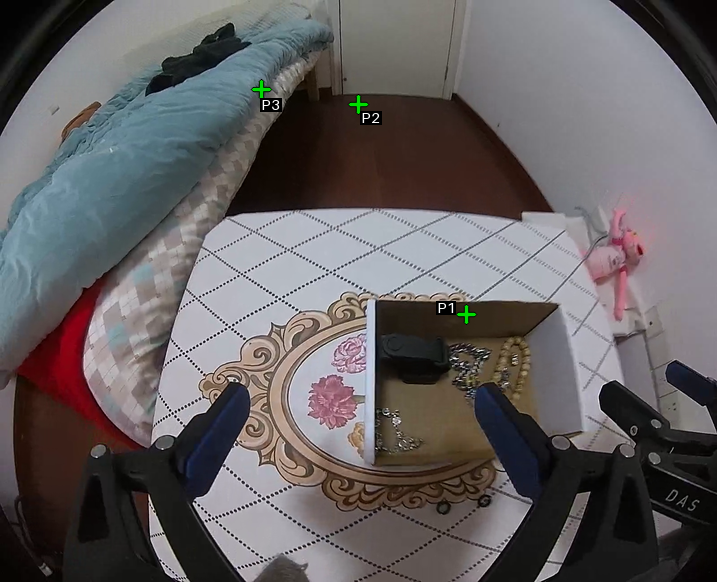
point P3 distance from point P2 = 1336mm
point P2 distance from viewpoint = 1529mm
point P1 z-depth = 218mm
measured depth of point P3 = 507mm
